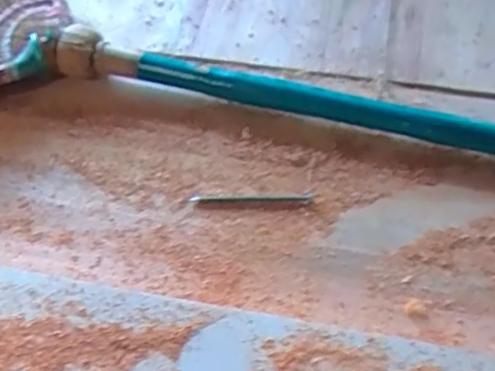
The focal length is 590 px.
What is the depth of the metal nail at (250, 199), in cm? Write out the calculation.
Endpoints: (188, 199), (313, 198)
Physical size ≈ 10.4 cm
Apparent size = sqrt((313 - 188)^2 + (199 - 198)^2) = 125 px
Depth = focal length * physical size / apparent size = 590 * 10.4 / 125 = 49.1 cm
